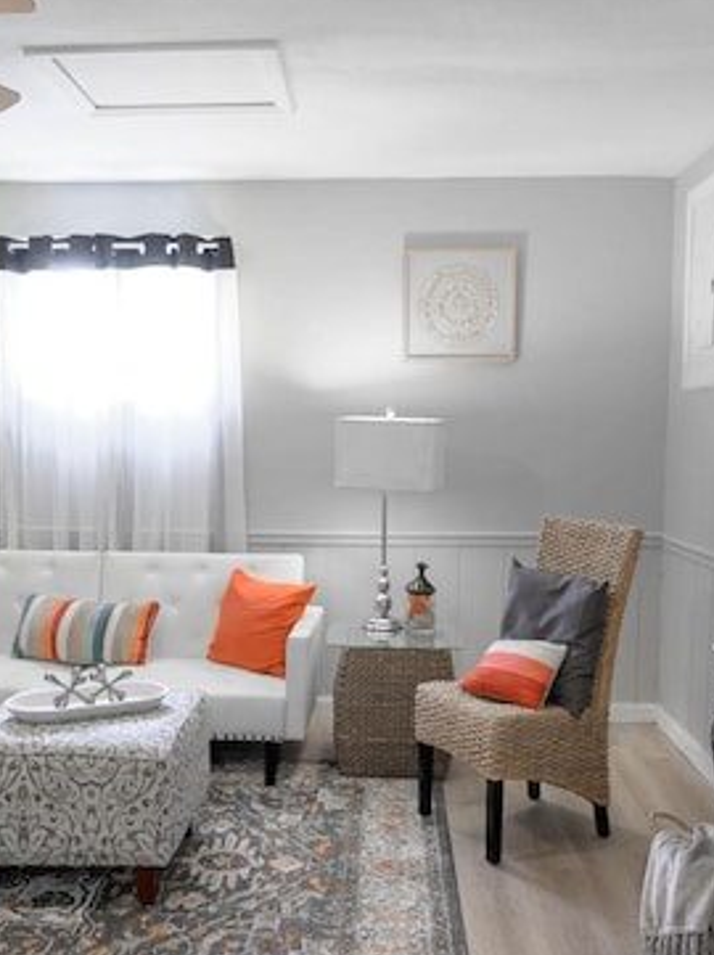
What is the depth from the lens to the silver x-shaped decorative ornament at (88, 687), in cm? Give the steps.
Opposite edges: (45, 682), (131, 670)
Physical size across the view ≈ 26.8 cm
Size in pixels = √((131 - 45)² + (682 - 670)²) = 87 px
Focal length ≈ 980 px
Depth = focal length · physical size / size in pixels = 980 · 26.8 / 87 = 301.9 cm
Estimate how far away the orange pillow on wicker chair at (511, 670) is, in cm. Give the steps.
Opposite edges: (460, 680), (555, 680)
Physical size across the view ≈ 31.1 cm
Size in pixels = 555 - 460 = 95 px
Depth = focal length · physical size / size in pixels = 980 · 31.1 / 95 = 320.8 cm
